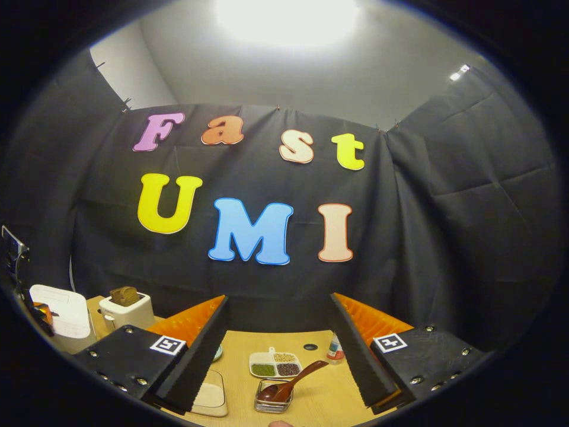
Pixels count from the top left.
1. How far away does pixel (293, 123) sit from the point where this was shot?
975 mm
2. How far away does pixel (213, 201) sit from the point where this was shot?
777 mm
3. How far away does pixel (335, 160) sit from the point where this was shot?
945 mm
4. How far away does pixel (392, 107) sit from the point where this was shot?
1726 mm
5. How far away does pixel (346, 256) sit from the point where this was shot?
820 mm
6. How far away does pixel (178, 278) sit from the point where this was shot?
671 mm
